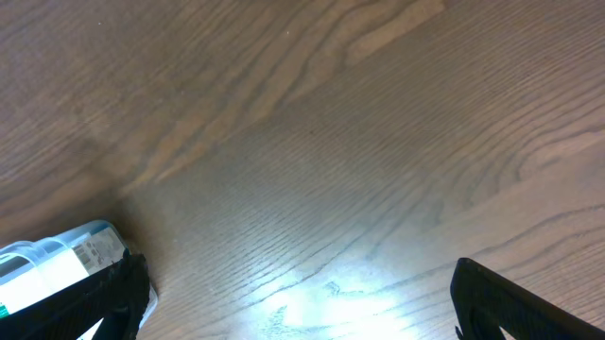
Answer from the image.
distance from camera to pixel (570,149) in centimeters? 29.1
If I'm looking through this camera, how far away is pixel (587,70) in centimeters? 28.0
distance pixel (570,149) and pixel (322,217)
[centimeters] 24.6
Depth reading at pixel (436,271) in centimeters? 31.3
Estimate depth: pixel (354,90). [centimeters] 29.1
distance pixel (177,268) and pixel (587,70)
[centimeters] 44.3
